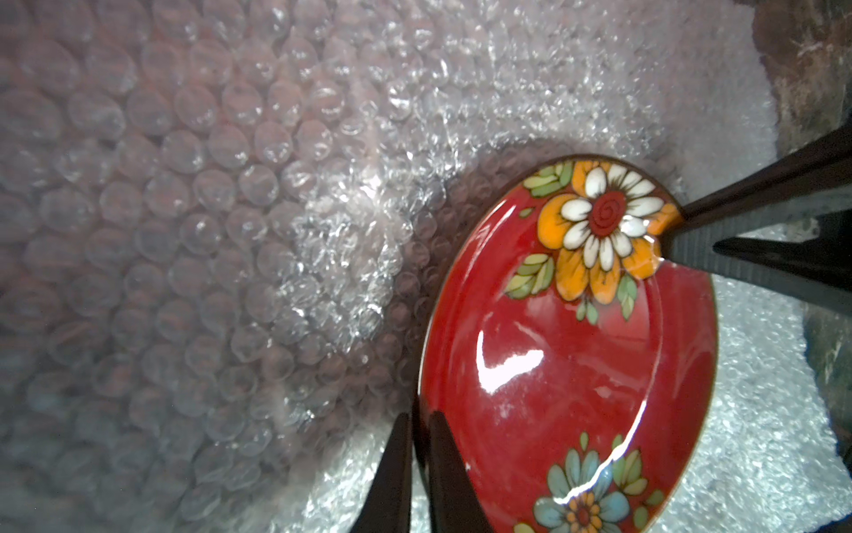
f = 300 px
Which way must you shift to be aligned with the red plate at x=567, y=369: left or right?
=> right
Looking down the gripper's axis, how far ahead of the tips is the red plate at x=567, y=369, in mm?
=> 34 millimetres
